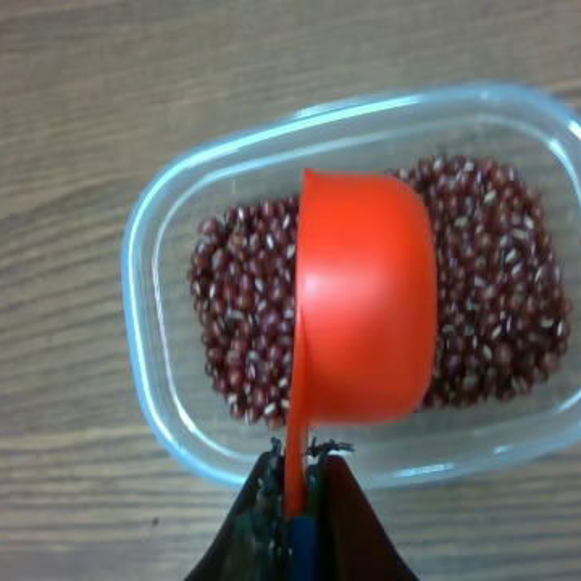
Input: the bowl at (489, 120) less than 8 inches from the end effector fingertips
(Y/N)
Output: Y.
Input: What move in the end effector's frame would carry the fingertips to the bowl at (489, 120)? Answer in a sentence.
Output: It's 2.2 inches to the right, 2.0 inches up and 4.0 inches forward in the gripper's frame.
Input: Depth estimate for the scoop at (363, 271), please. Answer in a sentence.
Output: The z-distance from the camera to the scoop is 3.8 inches.
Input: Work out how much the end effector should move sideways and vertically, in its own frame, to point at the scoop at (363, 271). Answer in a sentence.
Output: Move the gripper 0.3 inches to the right and 1.3 inches up.
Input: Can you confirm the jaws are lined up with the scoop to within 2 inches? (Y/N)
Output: Y.
